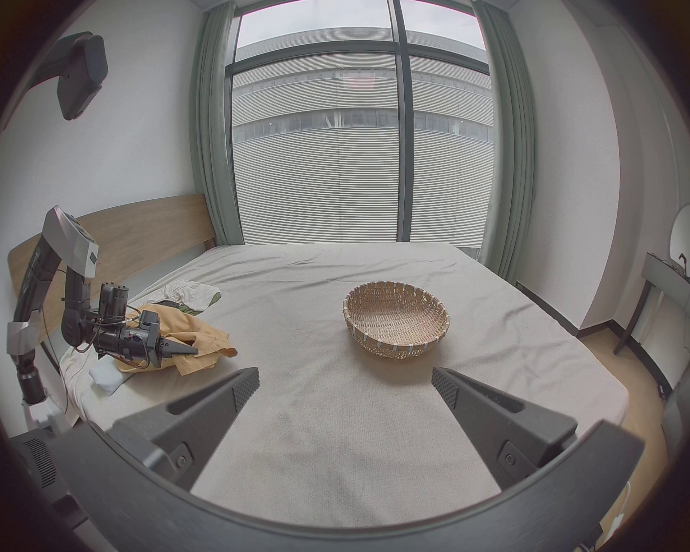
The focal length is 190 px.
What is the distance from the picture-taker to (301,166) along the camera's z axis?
4.300 ft

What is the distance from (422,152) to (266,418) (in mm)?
1616

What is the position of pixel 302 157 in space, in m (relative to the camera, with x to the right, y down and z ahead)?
(-0.330, -0.927, 1.282)

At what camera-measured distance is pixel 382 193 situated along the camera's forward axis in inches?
54.50

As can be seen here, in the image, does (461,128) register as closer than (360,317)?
No

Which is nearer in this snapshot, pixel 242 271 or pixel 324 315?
pixel 324 315

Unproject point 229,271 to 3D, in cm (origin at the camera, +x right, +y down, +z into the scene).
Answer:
(-62.5, -2.8, 91.2)

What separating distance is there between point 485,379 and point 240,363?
0.56 metres

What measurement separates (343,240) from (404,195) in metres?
0.60

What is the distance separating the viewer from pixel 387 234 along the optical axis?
150.8 cm

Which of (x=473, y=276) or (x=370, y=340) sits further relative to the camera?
(x=473, y=276)

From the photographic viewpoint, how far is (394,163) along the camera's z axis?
4.215ft

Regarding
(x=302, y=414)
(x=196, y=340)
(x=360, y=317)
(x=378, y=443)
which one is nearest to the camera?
(x=378, y=443)

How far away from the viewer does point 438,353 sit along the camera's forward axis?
1.303ft

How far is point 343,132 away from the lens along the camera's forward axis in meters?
1.20

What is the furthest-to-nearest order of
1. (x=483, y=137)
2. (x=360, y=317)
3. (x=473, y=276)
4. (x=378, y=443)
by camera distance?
(x=483, y=137) > (x=473, y=276) > (x=360, y=317) > (x=378, y=443)

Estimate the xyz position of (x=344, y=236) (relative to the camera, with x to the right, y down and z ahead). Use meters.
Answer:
(-0.001, -0.333, 1.519)

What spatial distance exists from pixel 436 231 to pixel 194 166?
2.07m

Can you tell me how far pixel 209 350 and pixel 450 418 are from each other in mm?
493

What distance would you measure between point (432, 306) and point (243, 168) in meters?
1.69

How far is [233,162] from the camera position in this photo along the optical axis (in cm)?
127.7

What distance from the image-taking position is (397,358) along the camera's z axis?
1.300 feet

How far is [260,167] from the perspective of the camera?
131.2 cm
